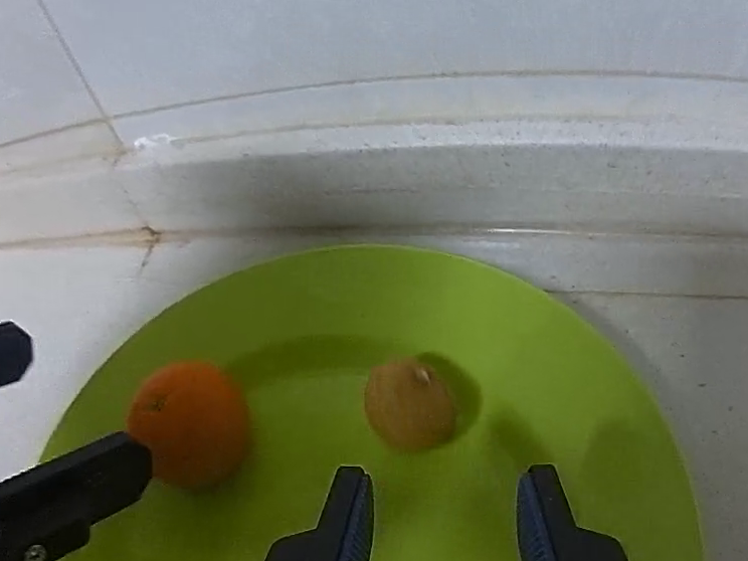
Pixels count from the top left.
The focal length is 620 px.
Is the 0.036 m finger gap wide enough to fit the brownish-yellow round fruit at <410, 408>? Yes
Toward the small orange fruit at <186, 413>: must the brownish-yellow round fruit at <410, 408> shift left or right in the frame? Left
